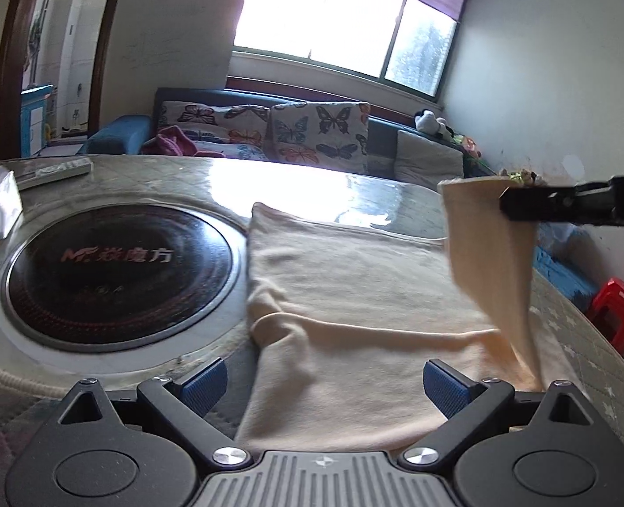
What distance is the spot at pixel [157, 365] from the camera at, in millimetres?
approximately 184 mm

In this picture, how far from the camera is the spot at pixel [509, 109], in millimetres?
approximately 2169 mm

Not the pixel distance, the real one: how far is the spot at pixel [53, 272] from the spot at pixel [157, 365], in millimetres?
approximately 154 mm

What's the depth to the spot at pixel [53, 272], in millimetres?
approximately 229 mm

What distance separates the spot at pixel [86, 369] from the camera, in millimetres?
approximately 164 mm

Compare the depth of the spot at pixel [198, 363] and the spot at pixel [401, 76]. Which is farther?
the spot at pixel [401, 76]

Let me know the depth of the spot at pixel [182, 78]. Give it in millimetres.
approximately 1683 mm

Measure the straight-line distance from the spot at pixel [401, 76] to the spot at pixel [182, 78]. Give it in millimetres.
approximately 2095 mm

